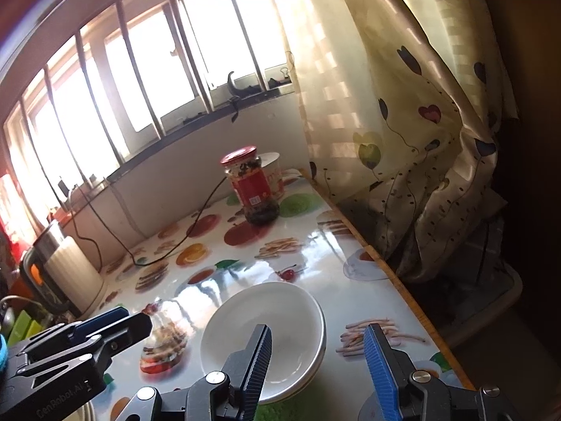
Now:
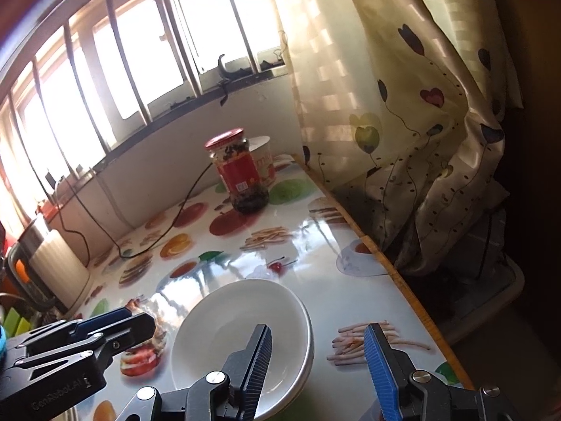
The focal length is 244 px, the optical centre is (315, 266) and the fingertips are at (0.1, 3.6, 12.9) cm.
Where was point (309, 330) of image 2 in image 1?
[323, 325]
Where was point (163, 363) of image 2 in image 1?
[183, 361]
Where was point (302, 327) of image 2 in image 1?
[315, 323]
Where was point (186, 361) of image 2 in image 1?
[212, 357]
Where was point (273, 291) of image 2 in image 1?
[292, 292]
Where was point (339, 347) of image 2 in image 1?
[347, 341]
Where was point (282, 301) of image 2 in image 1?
[299, 301]
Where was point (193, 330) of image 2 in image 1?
[218, 328]
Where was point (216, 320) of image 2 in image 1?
[238, 319]
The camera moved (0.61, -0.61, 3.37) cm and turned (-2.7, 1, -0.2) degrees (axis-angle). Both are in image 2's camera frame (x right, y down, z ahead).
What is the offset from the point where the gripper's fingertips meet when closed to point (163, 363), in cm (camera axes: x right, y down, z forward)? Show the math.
In image 1: (183, 361)
Lens distortion: too large to triangulate
Depth by eye ~ 21.8 cm
Right of the camera ~ -17.1 cm
Down from the camera ~ 10.8 cm
Offset = (right, down, depth) - fingertips = (-17.1, 10.8, 21.8) - (0.1, 3.6, 12.9) = (-17.2, 7.2, 8.9) cm
Would the fingertips close on that exact spot? no
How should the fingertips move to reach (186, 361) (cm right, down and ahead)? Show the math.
In image 1: (212, 357)
Lens distortion: too large to triangulate
Depth by eye ~ 15.5 cm
Right of the camera ~ -9.7 cm
Down from the camera ~ 7.1 cm
Offset = (right, down, depth) - fingertips = (-9.7, 7.1, 15.5) - (0.1, 3.6, 12.9) = (-9.8, 3.5, 2.6) cm
Would the fingertips close on that exact spot? no
